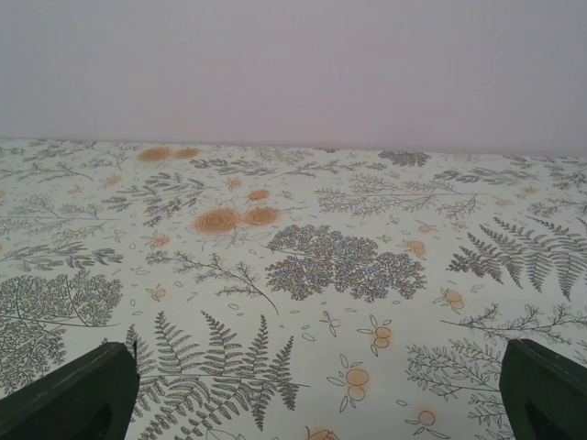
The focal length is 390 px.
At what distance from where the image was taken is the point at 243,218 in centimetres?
36.6

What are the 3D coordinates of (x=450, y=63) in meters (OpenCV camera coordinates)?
(0.163, -0.162, 0.399)

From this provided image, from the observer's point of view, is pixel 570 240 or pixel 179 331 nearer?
pixel 179 331

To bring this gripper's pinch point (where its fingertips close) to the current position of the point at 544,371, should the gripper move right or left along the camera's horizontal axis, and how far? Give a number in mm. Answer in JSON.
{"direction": "right", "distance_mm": 44}

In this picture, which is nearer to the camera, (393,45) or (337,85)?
(393,45)

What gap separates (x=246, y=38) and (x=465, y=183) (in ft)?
0.908

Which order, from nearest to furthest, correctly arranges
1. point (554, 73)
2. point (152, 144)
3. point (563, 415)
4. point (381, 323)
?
1. point (563, 415)
2. point (381, 323)
3. point (554, 73)
4. point (152, 144)

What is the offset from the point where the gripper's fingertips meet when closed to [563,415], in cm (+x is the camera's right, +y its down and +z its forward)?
(4.4, 0.2, -2.4)

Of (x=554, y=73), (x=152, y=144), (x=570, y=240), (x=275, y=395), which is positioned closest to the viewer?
(x=275, y=395)

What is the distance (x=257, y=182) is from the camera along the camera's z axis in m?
0.418

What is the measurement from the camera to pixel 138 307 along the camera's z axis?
28.3cm

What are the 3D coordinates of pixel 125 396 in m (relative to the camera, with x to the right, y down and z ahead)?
(-0.040, 0.042, 0.094)

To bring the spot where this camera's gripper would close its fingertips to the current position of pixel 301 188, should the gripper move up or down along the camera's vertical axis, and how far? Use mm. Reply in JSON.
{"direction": "up", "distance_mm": 67}

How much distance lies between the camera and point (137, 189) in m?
0.424

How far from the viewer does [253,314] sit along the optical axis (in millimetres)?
271

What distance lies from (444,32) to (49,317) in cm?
42.2

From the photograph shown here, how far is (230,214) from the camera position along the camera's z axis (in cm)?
37.3

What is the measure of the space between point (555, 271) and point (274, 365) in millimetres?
218

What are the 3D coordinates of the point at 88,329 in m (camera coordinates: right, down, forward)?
(-0.138, 0.074, 0.270)

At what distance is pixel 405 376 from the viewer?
0.223 metres

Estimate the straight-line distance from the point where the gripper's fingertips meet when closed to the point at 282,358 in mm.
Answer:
154

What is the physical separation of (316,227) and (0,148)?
1.500 feet

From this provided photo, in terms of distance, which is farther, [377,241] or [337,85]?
[337,85]

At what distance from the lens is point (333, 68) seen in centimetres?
42.5

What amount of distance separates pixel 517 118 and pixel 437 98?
3.61 inches

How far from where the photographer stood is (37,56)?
19.02 inches

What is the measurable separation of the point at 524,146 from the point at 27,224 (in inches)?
20.66
